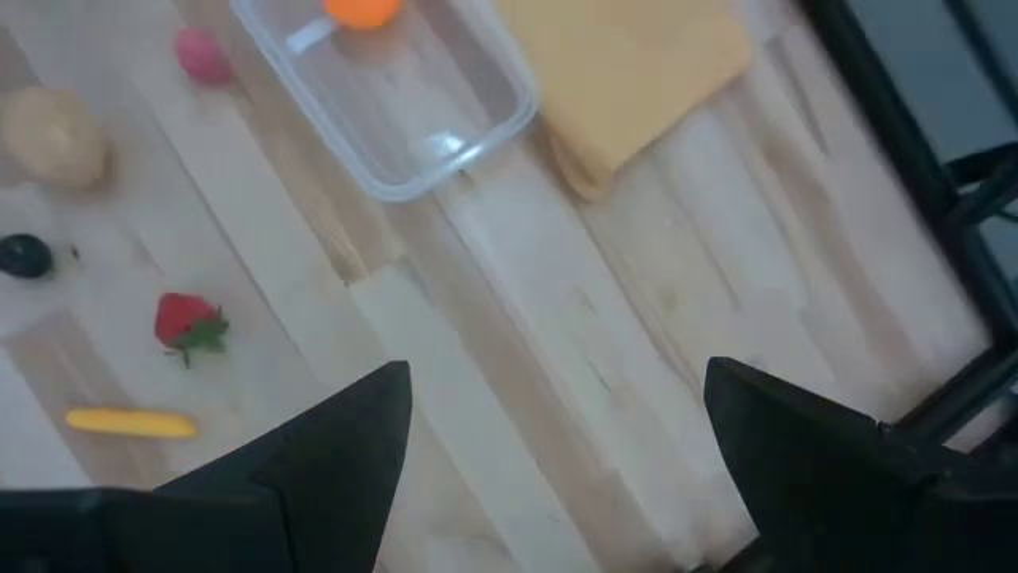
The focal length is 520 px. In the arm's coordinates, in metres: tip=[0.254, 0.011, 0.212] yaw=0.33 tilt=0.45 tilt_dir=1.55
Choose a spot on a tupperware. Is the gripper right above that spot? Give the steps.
Tupperware: at (400, 96)
Going straight down, the gripper lands at: (470, 341)
Gap right in the picture ~ -0.047 m
Gap up in the picture ~ 0.161 m
Picture right, in the arm's axes = (cos(yaw), sin(yaw)) = (cos(0.33), sin(0.33)) = (0.946, 0.324)
Picture up, in the arm's axes = (-sin(yaw), cos(yaw)) = (-0.324, 0.946)
Move = gap right * picture right + gap up * picture up = -0.047 * (0.946, 0.324) + 0.161 * (-0.324, 0.946) = (-0.097, 0.137) m
Goal = tip + move = (0.254, 0.011) + (-0.097, 0.137) = (0.157, 0.148) m
Length of the move = sqrt((-0.097)**2 + 0.137**2) = 0.168 m
Lined up (within 0.02 m)? 0.168 >= 0.02, so no
